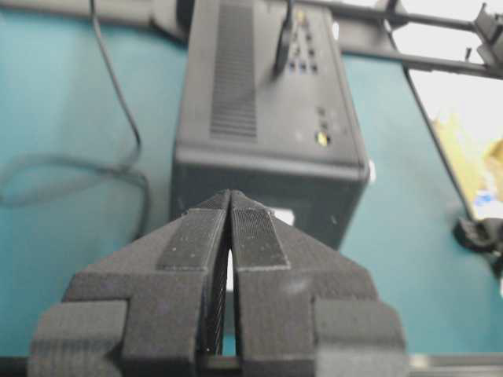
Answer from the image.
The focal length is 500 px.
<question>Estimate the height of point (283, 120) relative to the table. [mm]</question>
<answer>197 millimeters.</answer>
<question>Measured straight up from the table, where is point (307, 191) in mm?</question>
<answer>177 millimeters.</answer>
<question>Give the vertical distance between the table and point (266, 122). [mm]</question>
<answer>197 millimeters.</answer>
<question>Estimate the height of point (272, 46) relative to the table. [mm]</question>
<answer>196 millimeters.</answer>
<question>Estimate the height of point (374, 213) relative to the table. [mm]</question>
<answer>0 millimeters.</answer>
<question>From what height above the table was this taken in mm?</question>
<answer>386 millimeters.</answer>
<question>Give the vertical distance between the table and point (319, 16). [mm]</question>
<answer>198 millimeters.</answer>
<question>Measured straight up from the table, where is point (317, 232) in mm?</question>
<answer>141 millimeters.</answer>
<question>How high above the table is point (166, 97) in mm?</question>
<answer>0 millimeters.</answer>
